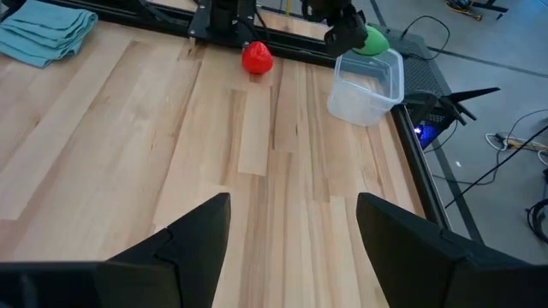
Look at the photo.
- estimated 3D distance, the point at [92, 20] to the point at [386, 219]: 60.0 cm
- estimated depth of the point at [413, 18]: 309.9 cm
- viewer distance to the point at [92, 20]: 49.2 cm
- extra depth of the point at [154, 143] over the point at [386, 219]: 31.3 cm
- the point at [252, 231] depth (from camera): 35.1 cm
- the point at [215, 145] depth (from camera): 41.9 cm
